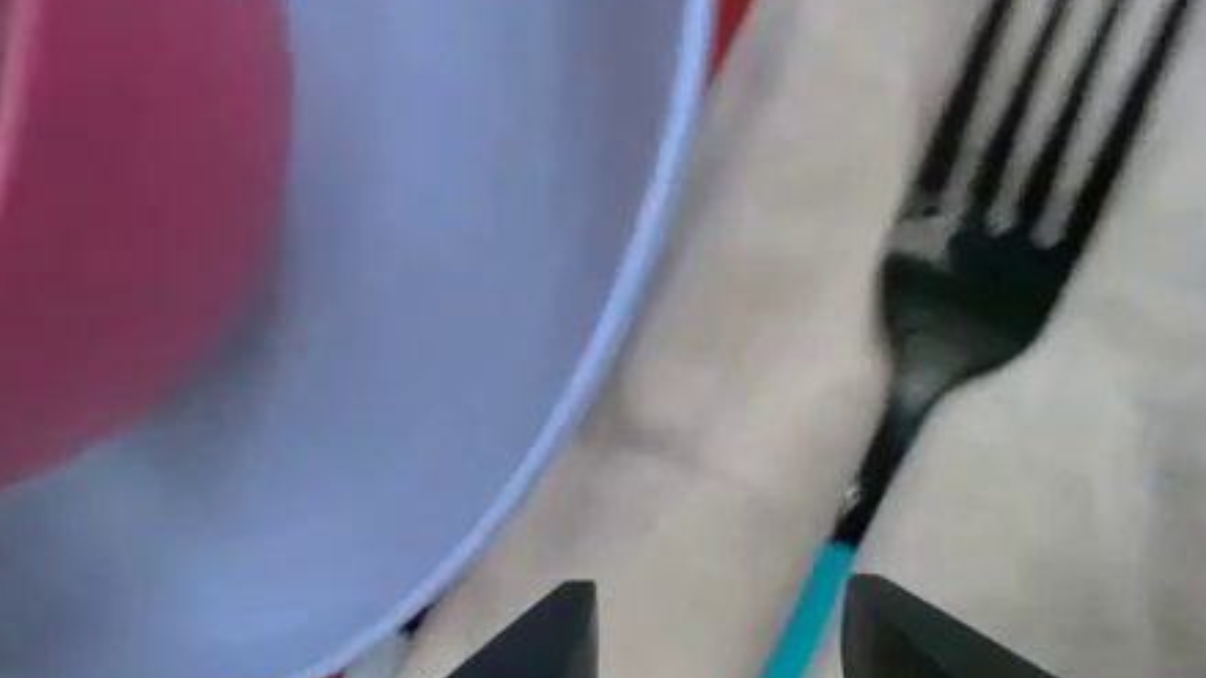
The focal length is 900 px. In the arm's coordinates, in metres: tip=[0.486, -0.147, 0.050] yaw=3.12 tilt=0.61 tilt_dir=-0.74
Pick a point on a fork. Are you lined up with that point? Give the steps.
Fork: at (987, 212)
Where the gripper would land if lowered vertically: (792, 588)
Offset right in the image ≈ 0.029 m
Offset up in the image ≈ 0.056 m
Image right, in the arm's axes = (cos(yaw), sin(yaw)) = (cos(3.12), sin(3.12)) = (-1.000, 0.022)
Image up, in the arm's axes = (-sin(yaw), cos(yaw)) = (-0.022, -1.000)
Move = offset right × image right + offset up × image up = 0.029 × (-1.000, 0.022) + 0.056 × (-0.022, -1.000) = (-0.030, -0.055) m
Goal = tip + move = (0.486, -0.147) + (-0.030, -0.055) = (0.456, -0.202) m
Length of the move = √((-0.030)² + (-0.055)²) = 0.063 m
Lined up (within 0.02 m)? 0.063 ≥ 0.02, so no
